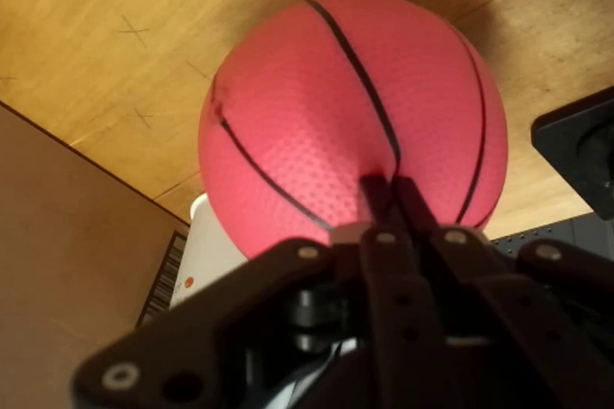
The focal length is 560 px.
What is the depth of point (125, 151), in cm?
36.7
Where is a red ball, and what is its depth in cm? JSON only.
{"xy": [355, 94], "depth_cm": 16.8}
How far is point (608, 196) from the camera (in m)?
0.28
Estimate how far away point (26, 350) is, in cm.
31.2
